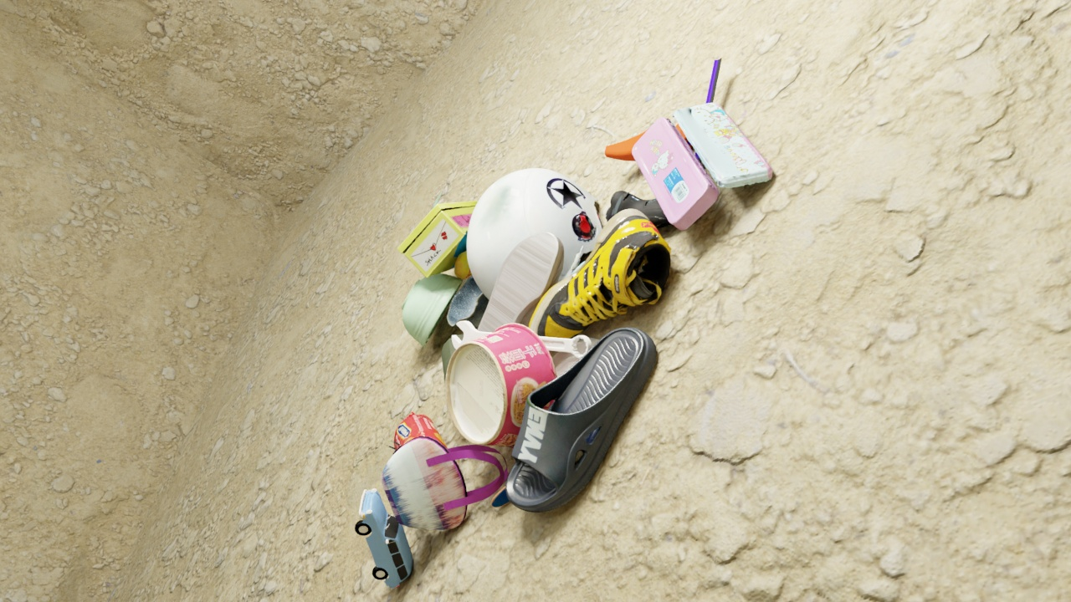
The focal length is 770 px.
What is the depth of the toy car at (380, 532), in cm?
109.1
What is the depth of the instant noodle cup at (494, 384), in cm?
103.9
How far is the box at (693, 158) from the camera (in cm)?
104.2
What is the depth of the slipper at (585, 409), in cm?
93.5
